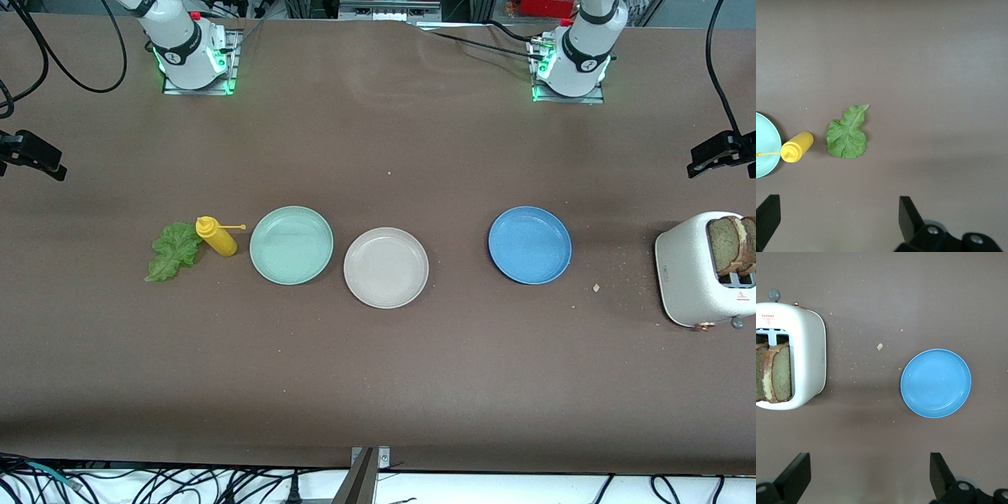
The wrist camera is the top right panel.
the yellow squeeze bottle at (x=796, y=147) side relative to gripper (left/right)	left
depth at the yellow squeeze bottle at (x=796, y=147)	44 centimetres
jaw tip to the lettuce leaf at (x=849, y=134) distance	41 centimetres
